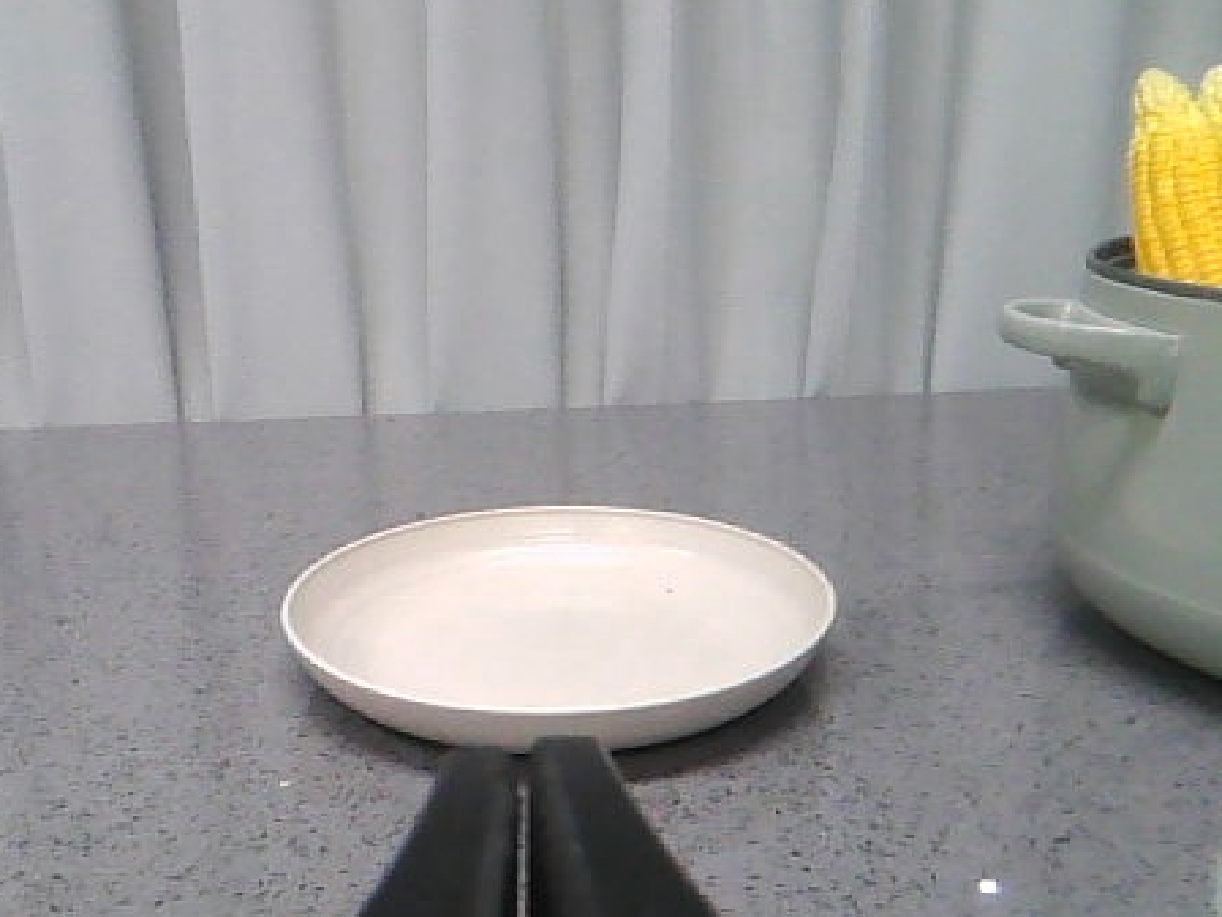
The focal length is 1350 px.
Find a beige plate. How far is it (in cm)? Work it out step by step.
Pixel: (507, 627)
Opposite edges: (287, 634), (831, 620)
Size in the image = √((831 − 287)² + (634 − 620)²) = 544 px
Real size ≈ 18.7 cm
Depth = focal length × real size ÷ size in the image = 1350 × 18.7 ÷ 544 = 46.4 cm
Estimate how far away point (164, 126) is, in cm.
83.9
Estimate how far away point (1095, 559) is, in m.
0.470
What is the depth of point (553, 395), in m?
0.891
